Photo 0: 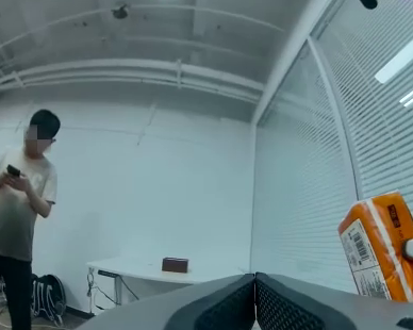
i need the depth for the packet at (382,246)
I'd say 9.5 cm.
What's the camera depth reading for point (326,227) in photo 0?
Estimated at 51.7 cm.
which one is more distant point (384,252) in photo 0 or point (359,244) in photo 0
Point (359,244) in photo 0, I'd say.
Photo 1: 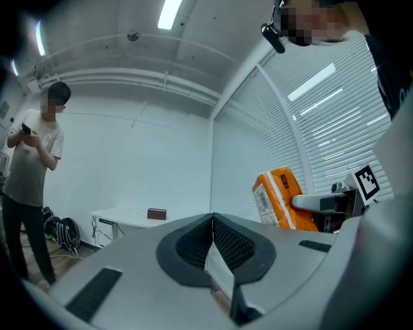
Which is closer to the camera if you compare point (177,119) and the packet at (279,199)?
The packet at (279,199), it seems.
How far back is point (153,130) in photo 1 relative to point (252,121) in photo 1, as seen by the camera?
Roughly 48.4 cm.
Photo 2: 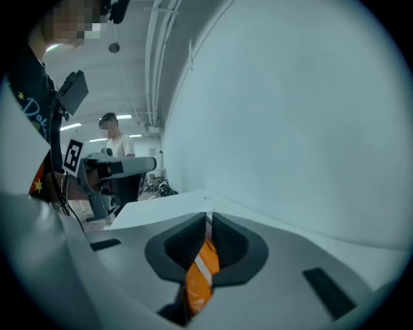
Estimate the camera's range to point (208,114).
Around 60.9 cm.
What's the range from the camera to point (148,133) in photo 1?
126.5 cm or so.
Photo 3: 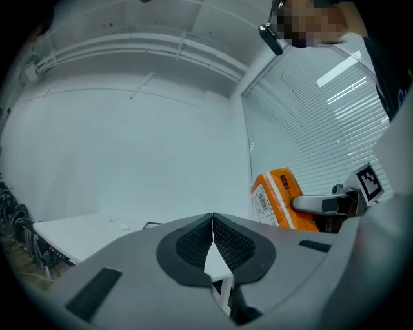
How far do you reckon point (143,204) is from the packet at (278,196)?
They're about 106.1 cm apart.
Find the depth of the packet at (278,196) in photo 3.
The camera is 15.6 cm from the packet at (278,196) in photo 3.
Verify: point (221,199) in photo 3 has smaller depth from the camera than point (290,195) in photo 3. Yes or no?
No
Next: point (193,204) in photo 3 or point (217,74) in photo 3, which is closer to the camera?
Point (193,204) in photo 3 is closer to the camera.
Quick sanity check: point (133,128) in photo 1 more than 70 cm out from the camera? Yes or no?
Yes
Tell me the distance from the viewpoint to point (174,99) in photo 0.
Roughly 212.1 cm from the viewpoint.
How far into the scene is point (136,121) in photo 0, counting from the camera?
I'd estimate 196.1 cm.
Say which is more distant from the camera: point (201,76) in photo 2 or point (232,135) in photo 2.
Point (201,76) in photo 2, by depth.
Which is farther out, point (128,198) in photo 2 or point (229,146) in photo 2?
Point (229,146) in photo 2 sits farther back.
